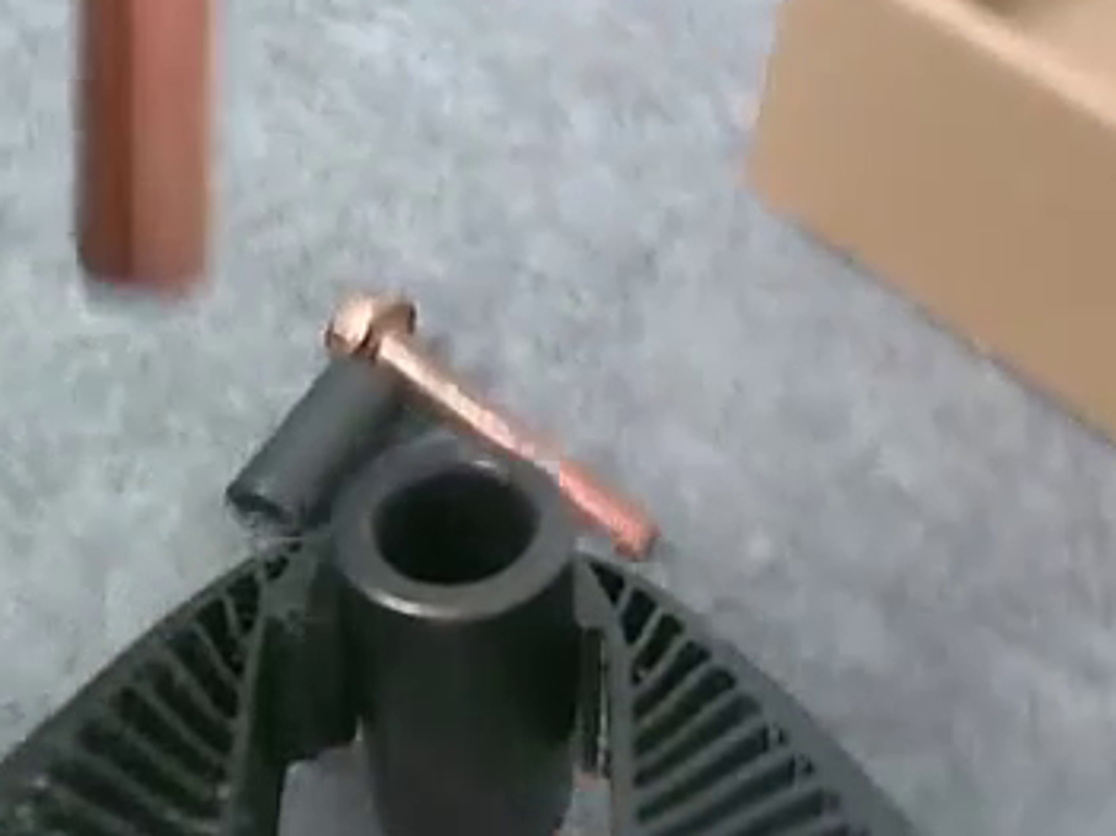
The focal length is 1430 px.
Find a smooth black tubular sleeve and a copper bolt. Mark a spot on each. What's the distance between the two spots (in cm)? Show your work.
Smooth black tubular sleeve: at (335, 427), depth ~ 26.0 cm
Copper bolt: at (370, 325), depth ~ 27.4 cm
Difference across the image ~ 1.9 cm
Depth difference = 27.4 - 26.0 = 1.4 cm
Distance = sqrt(difference across the image**2 + depth difference**2) = sqrt(1.9**2 + 1.4**2) = 2.4 cm
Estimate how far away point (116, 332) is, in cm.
29.0
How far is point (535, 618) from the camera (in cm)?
11.4
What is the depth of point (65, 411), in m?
0.277
